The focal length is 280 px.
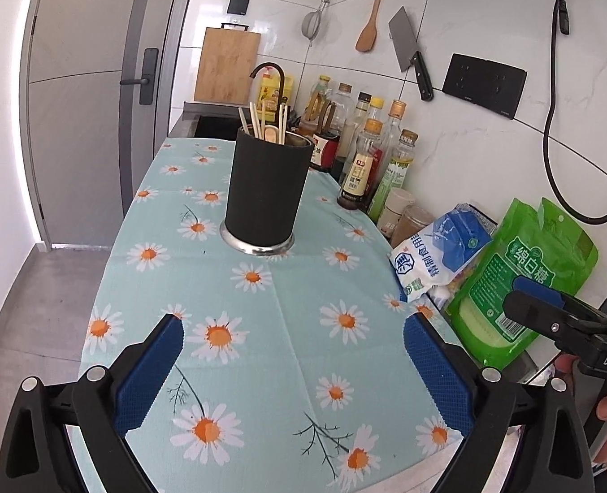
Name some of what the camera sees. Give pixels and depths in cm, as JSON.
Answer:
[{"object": "black cylindrical utensil holder", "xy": [267, 194], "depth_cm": 35.0}, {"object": "green sugar bag", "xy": [490, 285], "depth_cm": 31.7}, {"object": "dark faucet", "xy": [281, 89], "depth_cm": 103.4}, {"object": "daisy cloth", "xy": [276, 299], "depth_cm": 33.5}, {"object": "white-blue salt bag", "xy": [438, 253], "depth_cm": 39.8}, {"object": "cutting board", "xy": [227, 65], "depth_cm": 100.7}]

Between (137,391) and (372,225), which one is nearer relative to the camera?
(137,391)

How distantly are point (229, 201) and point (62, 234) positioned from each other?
1616 mm

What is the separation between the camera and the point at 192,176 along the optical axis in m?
0.550

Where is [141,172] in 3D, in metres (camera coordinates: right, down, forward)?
(-0.834, -0.380, 1.221)

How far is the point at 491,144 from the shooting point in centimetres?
35.0

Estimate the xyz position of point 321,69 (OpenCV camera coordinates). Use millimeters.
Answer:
(77, -704, 940)

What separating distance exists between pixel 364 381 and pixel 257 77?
1.267m

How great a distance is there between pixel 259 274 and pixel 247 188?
0.114 meters

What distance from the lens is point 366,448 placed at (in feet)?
0.660

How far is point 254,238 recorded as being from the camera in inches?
15.29

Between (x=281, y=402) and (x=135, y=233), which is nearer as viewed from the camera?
(x=281, y=402)

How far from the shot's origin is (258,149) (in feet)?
1.037

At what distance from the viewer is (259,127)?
0.369 m

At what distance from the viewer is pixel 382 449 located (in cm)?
20.2

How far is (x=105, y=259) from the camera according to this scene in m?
1.362

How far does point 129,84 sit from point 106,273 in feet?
3.679

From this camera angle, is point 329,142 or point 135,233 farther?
point 329,142
